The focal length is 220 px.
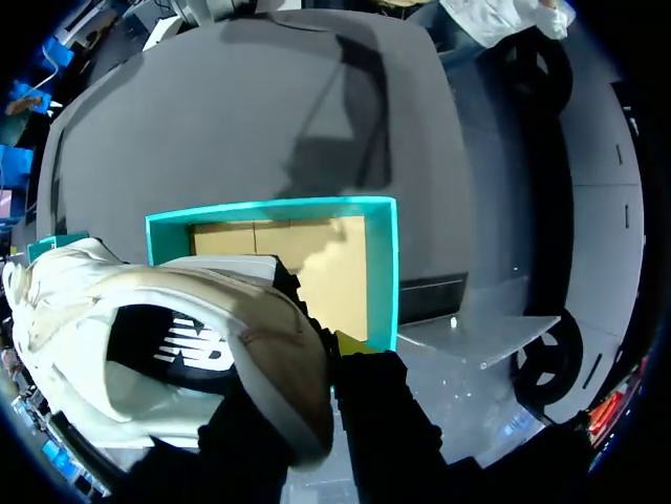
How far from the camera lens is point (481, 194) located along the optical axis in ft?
4.28

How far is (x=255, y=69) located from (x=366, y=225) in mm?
446

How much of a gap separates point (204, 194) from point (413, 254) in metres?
0.46

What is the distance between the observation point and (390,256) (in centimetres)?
31.4

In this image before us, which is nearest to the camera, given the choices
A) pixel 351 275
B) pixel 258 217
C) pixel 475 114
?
pixel 258 217

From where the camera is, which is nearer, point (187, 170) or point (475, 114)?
point (187, 170)

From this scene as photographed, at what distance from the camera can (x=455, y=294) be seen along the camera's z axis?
477mm

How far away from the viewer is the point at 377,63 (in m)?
0.39

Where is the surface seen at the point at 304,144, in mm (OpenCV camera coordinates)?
(-45, -210, 404)

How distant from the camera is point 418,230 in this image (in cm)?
44.8

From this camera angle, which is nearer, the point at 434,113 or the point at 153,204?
the point at 153,204

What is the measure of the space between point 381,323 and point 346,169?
0.30m

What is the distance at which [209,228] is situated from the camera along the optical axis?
39.4cm

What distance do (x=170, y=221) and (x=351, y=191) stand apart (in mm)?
337

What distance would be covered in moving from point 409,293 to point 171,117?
27.45 inches

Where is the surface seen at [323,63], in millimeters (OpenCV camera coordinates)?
(-9, -436, 381)

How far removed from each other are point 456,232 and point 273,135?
0.46 m

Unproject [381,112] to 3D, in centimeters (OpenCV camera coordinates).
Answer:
(11.8, -30.2, 41.1)

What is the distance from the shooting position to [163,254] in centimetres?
29.3

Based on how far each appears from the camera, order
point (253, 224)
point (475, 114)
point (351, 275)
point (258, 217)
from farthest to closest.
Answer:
1. point (475, 114)
2. point (351, 275)
3. point (253, 224)
4. point (258, 217)

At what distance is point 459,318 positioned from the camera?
1.593ft

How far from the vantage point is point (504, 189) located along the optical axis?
1318 mm

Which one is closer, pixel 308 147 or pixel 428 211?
pixel 308 147
